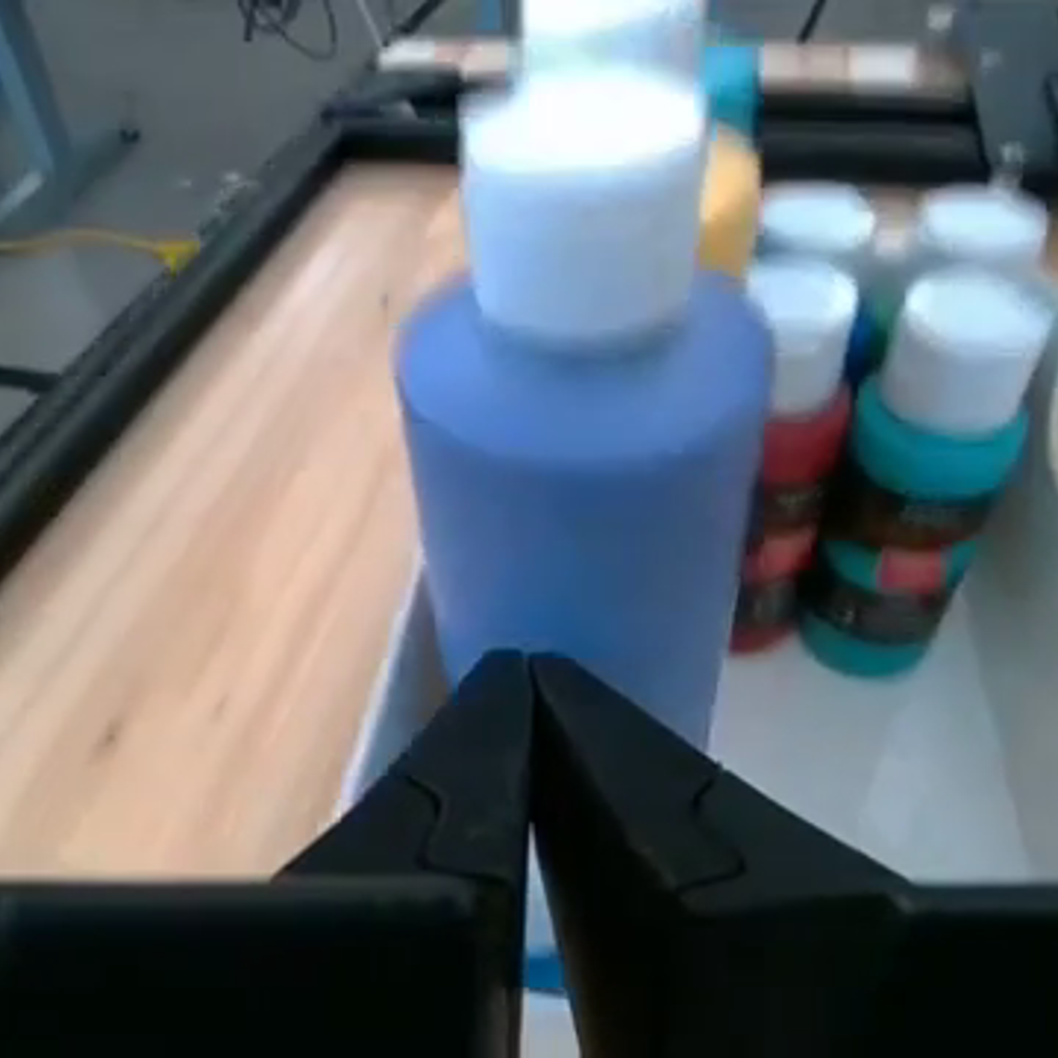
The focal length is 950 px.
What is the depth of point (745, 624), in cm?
24.4
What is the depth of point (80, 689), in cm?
26.5
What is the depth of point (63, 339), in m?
2.014
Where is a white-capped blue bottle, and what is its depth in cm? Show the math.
Position in the image: (583, 365)
Edges: (399, 361), (762, 422)
Size in the image = √((762 - 399)² + (422 - 361)²) = 368 px
Real size ≈ 4.5 cm
Depth = focal length · real size / size in the image = 950 · 4.5 / 368 = 11.6 cm
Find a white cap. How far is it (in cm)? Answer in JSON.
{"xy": [583, 145], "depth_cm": 10.0}
